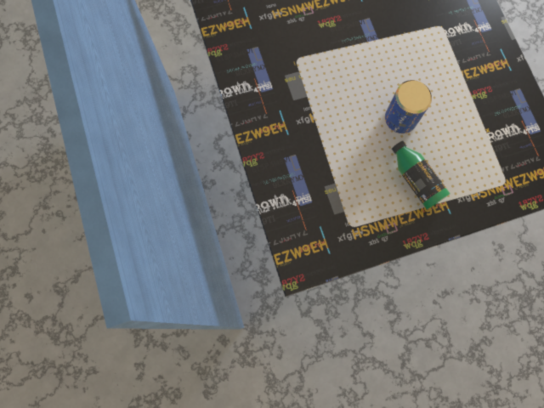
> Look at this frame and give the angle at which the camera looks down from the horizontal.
approx. 75°
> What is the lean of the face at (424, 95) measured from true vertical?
approx. 90°
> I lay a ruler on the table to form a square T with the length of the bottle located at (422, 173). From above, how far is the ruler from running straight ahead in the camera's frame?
approx. 58°
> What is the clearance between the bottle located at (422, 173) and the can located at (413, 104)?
approx. 29 mm
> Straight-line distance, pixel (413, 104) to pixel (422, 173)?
approx. 141 mm
